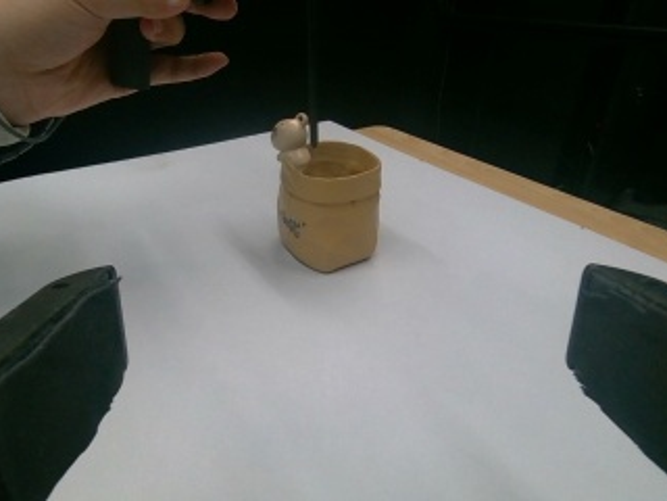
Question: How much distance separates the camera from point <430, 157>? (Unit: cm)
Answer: Roughly 61.0 cm from the viewpoint.

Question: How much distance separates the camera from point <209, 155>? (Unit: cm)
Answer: Roughly 55.4 cm from the viewpoint.

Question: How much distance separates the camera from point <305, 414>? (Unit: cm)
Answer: Roughly 23.3 cm from the viewpoint.

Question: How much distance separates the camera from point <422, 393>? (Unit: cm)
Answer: Roughly 24.7 cm from the viewpoint.

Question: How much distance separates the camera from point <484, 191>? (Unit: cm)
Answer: Roughly 47.5 cm from the viewpoint.

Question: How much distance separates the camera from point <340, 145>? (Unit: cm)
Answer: Roughly 36.1 cm from the viewpoint.

